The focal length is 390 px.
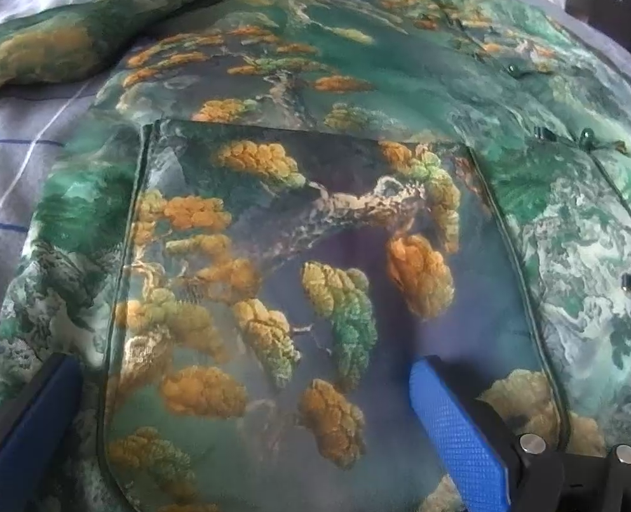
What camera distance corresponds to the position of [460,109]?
0.587 feet

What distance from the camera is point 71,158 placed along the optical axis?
12.6cm

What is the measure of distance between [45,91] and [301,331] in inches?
8.35

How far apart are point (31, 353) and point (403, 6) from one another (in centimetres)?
38.7

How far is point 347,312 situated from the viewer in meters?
0.11

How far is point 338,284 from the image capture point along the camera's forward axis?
0.372 ft

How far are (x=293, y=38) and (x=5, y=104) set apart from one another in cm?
18.1

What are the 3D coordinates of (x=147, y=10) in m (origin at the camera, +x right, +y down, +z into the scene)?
(-0.100, -0.158, 0.196)

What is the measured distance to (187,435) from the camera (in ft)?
0.27

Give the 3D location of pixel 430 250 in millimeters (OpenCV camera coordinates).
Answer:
(38, -2, 125)

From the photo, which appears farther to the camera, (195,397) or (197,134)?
(197,134)

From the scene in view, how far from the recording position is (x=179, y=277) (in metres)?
0.10

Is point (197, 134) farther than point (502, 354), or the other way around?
point (197, 134)

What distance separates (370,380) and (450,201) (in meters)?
0.07

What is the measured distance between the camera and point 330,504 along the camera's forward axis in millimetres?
78

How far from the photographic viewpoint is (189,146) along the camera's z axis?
0.435ft

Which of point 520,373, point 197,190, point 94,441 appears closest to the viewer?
point 94,441

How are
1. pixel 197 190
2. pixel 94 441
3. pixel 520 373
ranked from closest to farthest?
pixel 94 441, pixel 520 373, pixel 197 190

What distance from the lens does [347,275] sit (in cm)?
11.6

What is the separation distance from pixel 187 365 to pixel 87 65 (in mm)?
202

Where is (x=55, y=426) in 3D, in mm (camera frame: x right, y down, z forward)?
(-61, 43, 73)

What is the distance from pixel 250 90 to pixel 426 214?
9.2 cm

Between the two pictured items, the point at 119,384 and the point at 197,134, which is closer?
the point at 119,384
